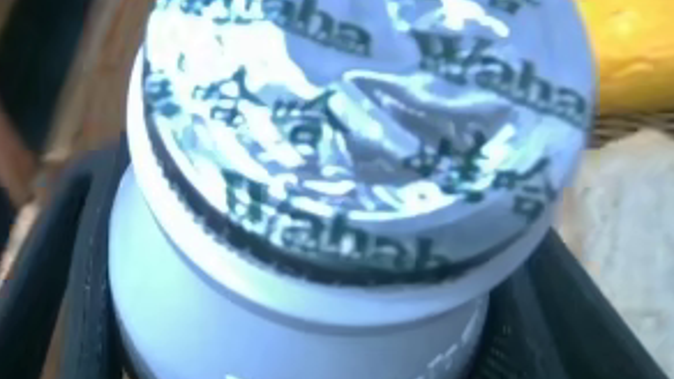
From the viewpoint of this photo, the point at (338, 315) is 6 cm away.
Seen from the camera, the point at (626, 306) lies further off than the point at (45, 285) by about 16 cm.
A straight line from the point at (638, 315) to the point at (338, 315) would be 20 cm long.
